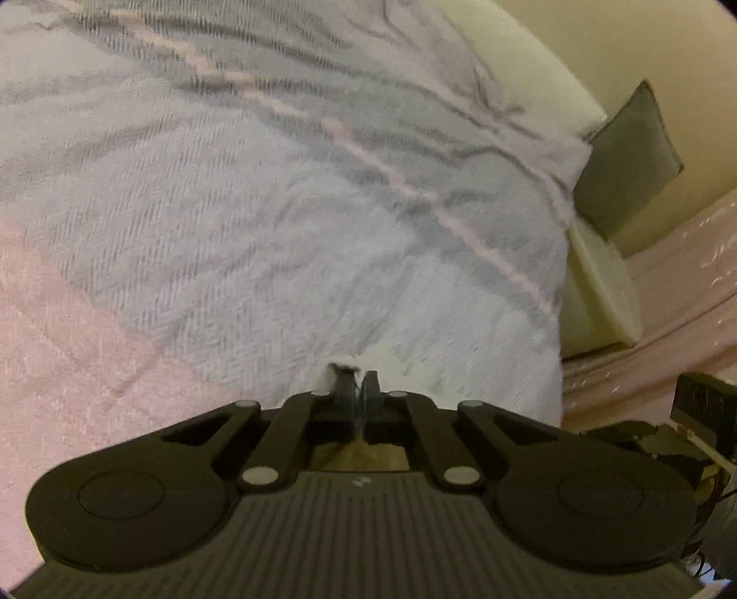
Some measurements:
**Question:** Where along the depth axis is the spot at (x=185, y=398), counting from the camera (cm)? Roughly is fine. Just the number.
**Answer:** 14

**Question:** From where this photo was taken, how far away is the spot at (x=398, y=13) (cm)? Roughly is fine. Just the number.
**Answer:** 51

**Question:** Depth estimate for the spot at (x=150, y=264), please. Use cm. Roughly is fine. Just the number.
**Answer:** 16

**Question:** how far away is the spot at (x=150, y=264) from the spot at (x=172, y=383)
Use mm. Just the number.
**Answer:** 66

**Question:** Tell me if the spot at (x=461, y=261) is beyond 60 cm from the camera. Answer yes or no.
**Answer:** no

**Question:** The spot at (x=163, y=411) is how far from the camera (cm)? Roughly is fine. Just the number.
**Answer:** 14

